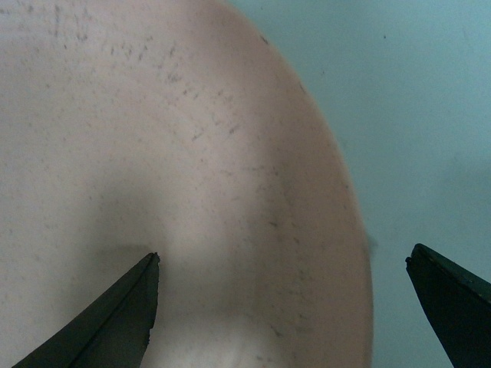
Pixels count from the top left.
Reaching the beige plate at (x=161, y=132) means the fingers travel 4.0 cm to the left, 3.0 cm up and 3.4 cm forward.
